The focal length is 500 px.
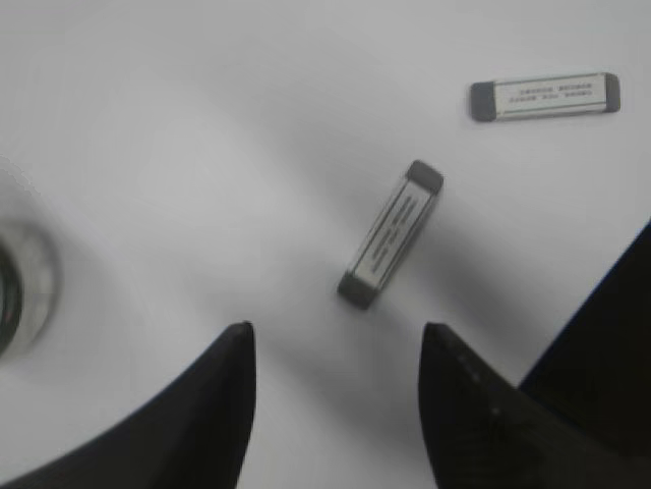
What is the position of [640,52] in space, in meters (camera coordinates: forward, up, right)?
(0.206, 0.071, 0.128)

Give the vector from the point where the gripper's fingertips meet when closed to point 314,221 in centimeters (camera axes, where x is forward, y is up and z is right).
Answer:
(9.1, 3.7, -0.7)

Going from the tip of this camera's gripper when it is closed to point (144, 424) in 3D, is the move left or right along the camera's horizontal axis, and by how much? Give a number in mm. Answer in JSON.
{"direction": "left", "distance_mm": 30}

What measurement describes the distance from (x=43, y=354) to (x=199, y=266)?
78 mm

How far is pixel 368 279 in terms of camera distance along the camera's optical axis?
201 millimetres

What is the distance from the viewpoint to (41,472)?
6.4 centimetres

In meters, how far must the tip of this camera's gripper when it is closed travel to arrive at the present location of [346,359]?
0.09

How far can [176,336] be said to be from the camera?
214 millimetres

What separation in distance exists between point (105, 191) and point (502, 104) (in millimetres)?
169

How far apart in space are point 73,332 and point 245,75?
0.13 m

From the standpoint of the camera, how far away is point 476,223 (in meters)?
0.21

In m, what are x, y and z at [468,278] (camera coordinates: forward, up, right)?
(0.207, -0.022, 0.059)

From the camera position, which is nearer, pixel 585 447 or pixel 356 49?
pixel 585 447

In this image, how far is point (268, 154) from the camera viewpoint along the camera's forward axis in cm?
21.3

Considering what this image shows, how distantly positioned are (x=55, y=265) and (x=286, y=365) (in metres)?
0.11

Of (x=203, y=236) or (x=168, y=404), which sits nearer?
(x=168, y=404)

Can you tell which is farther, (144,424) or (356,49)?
(356,49)

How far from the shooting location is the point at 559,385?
206 mm

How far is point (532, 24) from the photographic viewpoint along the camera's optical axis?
0.21m

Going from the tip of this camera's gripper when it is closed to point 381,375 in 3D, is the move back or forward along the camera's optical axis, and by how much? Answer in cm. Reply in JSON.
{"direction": "forward", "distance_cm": 8.8}

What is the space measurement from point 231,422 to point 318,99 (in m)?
0.15

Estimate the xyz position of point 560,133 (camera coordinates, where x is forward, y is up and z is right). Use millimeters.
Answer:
(207, 38, 96)

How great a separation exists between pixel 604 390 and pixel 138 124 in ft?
0.73

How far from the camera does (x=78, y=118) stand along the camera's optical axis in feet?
0.72

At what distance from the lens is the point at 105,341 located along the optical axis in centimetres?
21.6
